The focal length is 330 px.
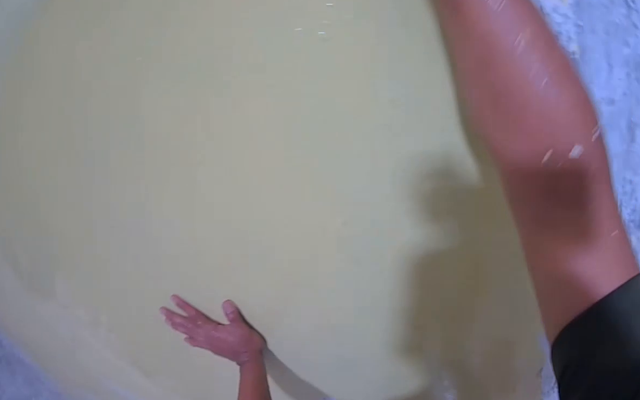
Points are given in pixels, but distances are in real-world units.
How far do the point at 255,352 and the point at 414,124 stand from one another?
0.398 m

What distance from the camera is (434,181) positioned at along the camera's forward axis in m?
0.334

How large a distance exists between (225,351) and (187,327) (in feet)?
0.245

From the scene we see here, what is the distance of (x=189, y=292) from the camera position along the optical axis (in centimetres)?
46.1

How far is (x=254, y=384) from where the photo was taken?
440mm

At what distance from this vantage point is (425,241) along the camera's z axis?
37.8 centimetres

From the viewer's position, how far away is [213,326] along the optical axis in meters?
0.484

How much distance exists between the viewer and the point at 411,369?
531 millimetres

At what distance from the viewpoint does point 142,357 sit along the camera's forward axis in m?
0.607

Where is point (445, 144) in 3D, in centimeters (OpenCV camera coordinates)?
(12.1, -5.5, 30.5)

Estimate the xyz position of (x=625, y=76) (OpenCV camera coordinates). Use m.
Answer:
(0.326, -0.145, 0.229)

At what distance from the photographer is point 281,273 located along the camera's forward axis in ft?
1.381

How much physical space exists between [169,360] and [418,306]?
20.49 inches

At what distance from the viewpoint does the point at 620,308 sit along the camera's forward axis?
0.118 metres

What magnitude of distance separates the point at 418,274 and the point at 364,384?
313mm

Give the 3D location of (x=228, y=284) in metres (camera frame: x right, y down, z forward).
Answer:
(-0.129, 0.115, 0.441)
